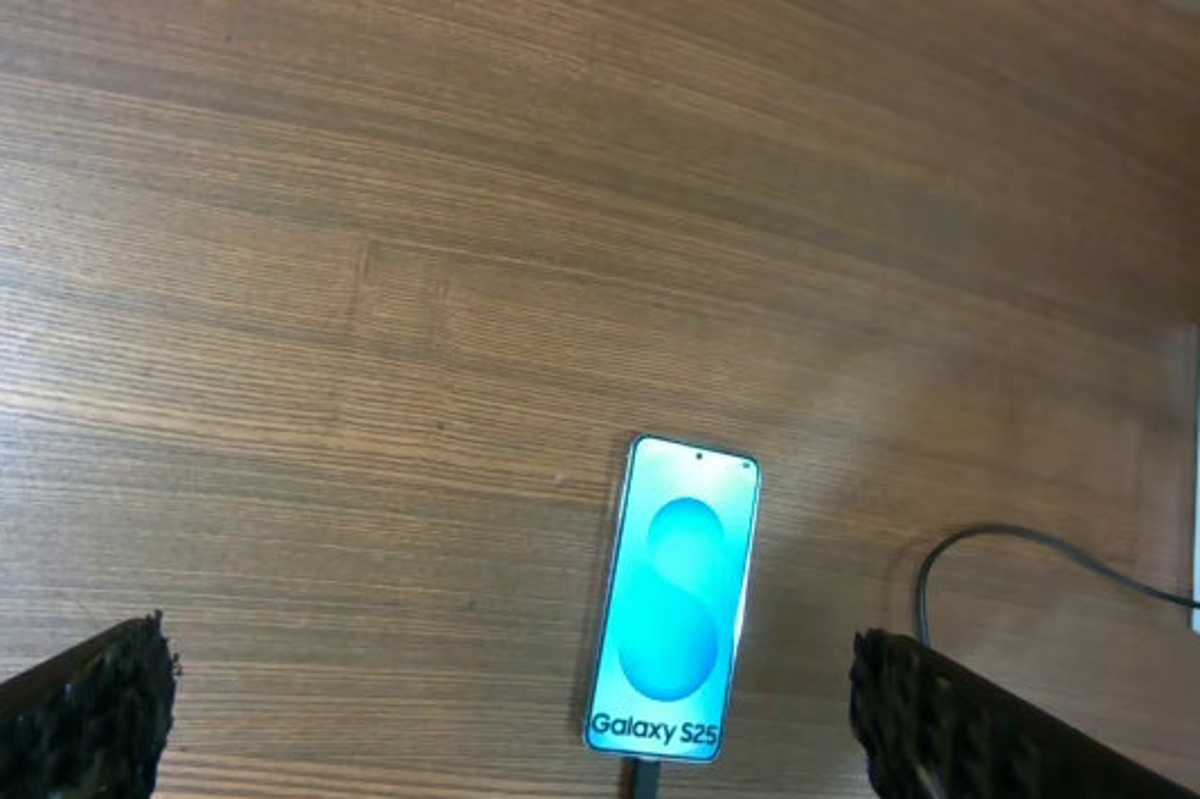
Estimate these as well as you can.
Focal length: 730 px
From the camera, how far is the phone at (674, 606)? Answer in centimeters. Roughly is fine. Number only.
34
